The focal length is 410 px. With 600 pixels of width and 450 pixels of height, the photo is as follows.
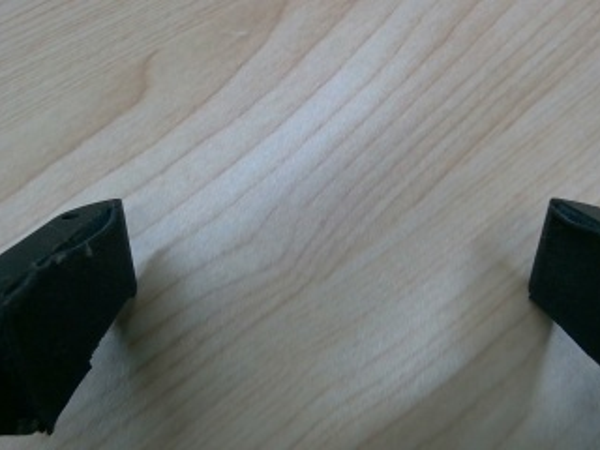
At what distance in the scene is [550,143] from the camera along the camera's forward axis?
11.0 cm

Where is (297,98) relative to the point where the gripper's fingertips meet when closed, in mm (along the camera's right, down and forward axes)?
(-7, -32, 9)

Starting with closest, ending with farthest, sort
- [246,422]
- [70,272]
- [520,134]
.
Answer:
1. [70,272]
2. [246,422]
3. [520,134]

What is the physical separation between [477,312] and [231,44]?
0.335 ft

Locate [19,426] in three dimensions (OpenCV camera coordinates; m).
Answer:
(-0.040, 0.029, 0.058)

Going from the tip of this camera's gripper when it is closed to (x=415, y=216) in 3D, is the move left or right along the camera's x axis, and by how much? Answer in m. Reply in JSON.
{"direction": "right", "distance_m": 0.023}

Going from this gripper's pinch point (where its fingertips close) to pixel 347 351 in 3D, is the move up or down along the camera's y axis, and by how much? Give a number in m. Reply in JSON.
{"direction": "down", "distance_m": 0.033}

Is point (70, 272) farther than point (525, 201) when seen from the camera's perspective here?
No

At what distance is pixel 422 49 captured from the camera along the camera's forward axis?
0.403ft

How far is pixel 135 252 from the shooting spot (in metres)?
0.099

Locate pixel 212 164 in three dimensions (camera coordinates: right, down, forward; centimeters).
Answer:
(-2.3, -1.6, 10.8)

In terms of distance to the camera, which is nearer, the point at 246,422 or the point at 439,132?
the point at 246,422

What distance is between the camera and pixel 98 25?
0.416ft

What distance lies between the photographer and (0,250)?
100 mm

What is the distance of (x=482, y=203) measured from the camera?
0.104 meters

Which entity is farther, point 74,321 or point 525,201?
point 525,201

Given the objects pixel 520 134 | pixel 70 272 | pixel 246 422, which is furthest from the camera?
pixel 520 134

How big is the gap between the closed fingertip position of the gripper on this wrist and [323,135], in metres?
0.020

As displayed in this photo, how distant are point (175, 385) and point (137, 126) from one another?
0.069m

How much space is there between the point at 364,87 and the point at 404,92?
0.038ft

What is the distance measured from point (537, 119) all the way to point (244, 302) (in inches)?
3.74

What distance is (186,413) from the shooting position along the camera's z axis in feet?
0.282

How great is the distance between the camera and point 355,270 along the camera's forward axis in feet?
0.319

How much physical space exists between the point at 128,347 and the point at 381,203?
0.226 ft

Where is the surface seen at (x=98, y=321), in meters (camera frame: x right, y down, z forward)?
(-0.036, 0.017, 0.073)

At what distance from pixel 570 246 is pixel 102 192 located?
10.6 centimetres

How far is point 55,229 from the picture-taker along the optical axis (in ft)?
0.233
